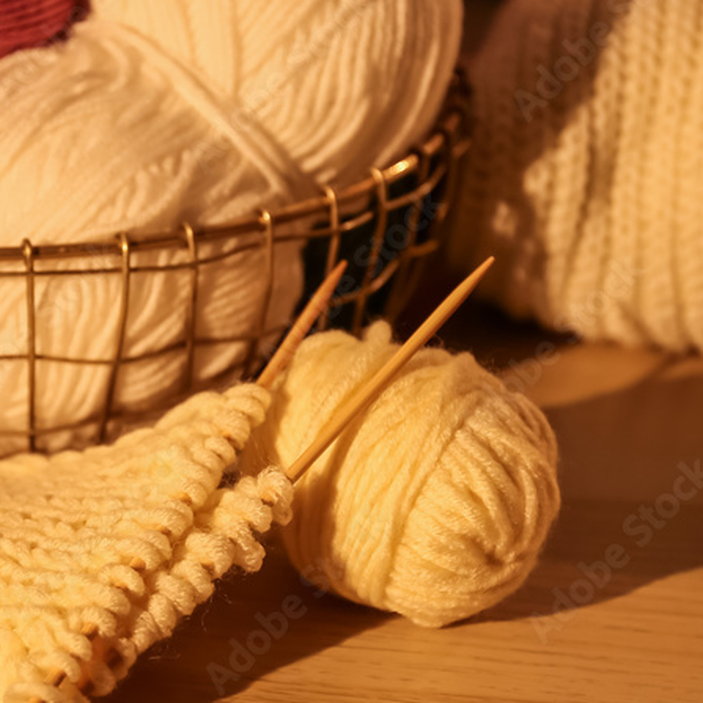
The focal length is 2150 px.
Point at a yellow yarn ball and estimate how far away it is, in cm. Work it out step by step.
Pixel: (414, 480)
Opposite edges: (288, 376), (527, 574)
Apparent size = sqrt((527 - 288)^2 + (574 - 376)^2) = 310 px
Real size: about 8.1 cm
Depth = focal length * real size / apparent size = 2150 * 8.1 / 310 = 56.2 cm
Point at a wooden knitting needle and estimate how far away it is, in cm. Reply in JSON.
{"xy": [296, 469], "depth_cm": 55.2}
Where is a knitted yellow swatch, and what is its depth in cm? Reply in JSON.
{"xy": [73, 557], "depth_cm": 54.3}
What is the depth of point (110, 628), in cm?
52.3
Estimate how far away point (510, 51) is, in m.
0.72
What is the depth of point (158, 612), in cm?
53.0
